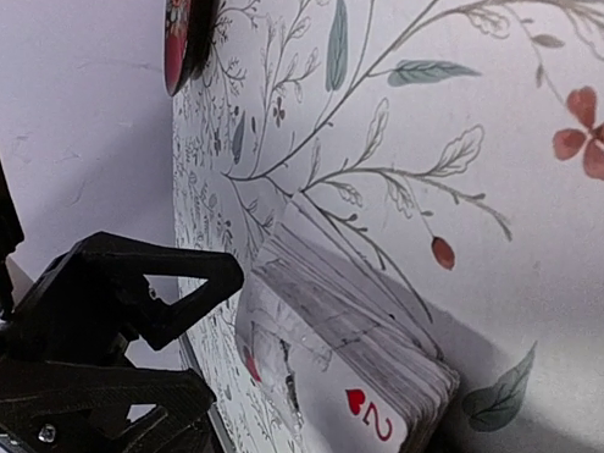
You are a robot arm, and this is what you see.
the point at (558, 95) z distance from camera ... 57 millimetres
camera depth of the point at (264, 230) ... 192 millimetres
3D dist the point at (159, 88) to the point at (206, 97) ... 260 millimetres
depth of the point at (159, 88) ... 501 millimetres
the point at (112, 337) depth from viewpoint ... 188 millimetres
